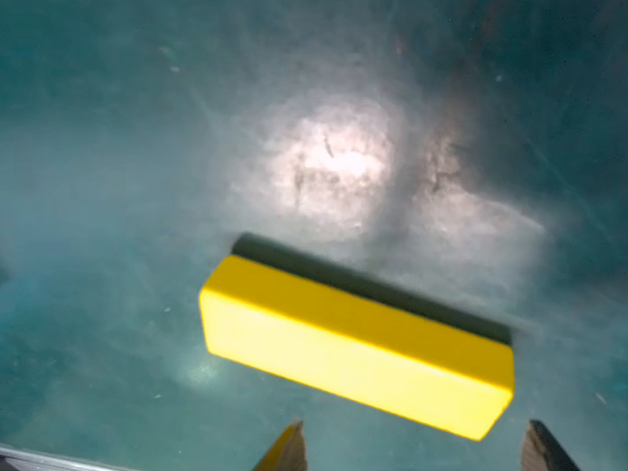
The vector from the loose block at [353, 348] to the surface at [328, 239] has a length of 2.8 cm.
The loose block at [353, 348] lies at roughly 10.7 cm from the camera.
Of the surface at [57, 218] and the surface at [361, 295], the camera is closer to the surface at [361, 295].
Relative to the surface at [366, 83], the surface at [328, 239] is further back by 2.8 cm.
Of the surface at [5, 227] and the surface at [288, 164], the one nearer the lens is the surface at [288, 164].
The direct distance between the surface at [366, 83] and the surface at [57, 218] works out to 11.4 cm.
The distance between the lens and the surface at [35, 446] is 31.8 cm.
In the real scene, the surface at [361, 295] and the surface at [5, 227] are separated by 12.4 cm, point to point.
